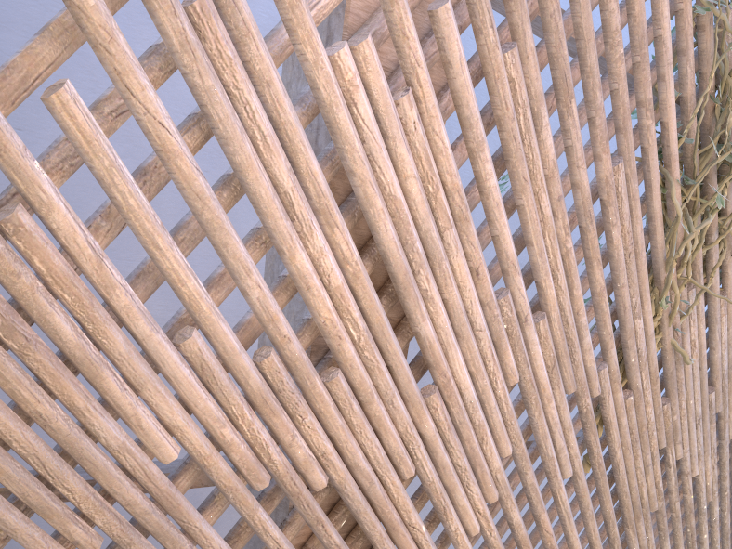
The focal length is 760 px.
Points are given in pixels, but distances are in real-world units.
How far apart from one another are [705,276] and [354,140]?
1.36m

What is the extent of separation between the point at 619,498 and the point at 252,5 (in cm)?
187

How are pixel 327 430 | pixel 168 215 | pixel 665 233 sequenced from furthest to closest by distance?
pixel 168 215 > pixel 665 233 > pixel 327 430

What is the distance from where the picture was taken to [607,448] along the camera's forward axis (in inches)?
179

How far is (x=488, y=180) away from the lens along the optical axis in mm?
1419

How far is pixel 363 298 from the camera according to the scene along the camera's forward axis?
1240mm

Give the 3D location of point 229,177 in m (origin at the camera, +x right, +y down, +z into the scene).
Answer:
(-0.18, -0.11, 1.13)

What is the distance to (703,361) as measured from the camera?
7.37ft

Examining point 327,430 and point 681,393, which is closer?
point 327,430

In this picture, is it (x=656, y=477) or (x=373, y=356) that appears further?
(x=656, y=477)

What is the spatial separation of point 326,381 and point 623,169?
2.73 feet

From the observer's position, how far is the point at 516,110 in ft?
4.78

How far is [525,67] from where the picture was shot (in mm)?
1457

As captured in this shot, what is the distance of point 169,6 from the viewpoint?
0.98m

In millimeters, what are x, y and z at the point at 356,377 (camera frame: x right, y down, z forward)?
(-15, 150, 1244)

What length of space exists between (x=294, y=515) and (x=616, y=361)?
94 centimetres

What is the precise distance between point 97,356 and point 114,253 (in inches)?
68.4

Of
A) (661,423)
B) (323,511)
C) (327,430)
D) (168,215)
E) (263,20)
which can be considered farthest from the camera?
(263,20)

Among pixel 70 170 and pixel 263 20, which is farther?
pixel 263 20

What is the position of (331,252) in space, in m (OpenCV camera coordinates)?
(-0.05, -0.03, 1.18)

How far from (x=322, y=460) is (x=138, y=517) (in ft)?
1.09

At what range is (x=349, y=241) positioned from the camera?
1.20 metres

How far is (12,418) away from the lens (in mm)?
853
